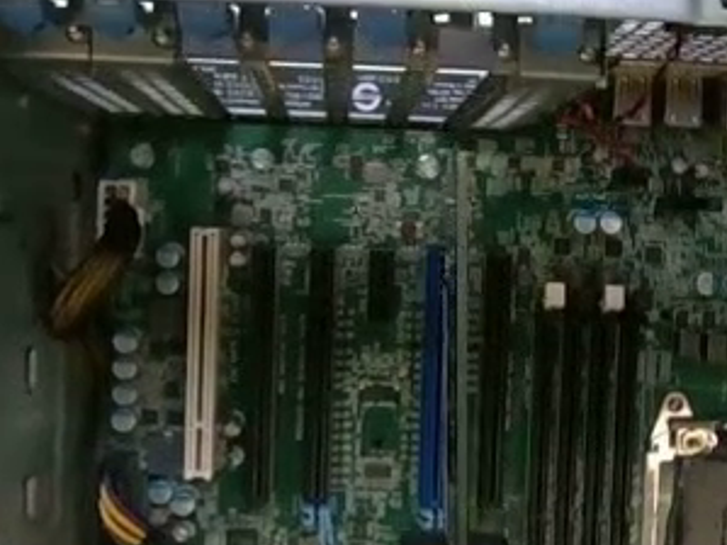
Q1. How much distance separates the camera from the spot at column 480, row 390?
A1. Around 33.9 cm

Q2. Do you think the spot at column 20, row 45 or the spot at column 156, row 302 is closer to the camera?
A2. The spot at column 20, row 45

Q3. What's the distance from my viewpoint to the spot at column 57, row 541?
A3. Around 30.5 cm

